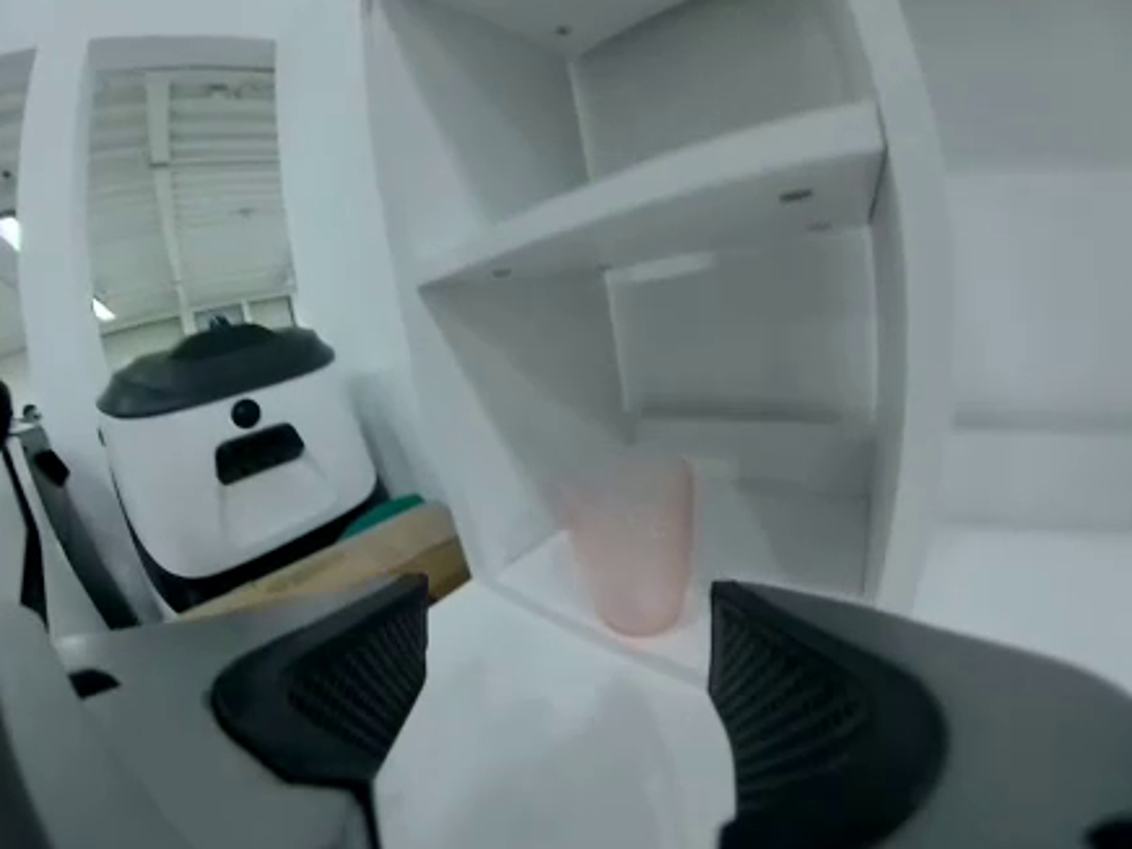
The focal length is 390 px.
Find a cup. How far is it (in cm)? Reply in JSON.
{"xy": [632, 546], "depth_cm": 21.5}
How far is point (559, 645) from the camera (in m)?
0.23
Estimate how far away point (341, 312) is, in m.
0.98
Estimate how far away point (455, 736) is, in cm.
17.9
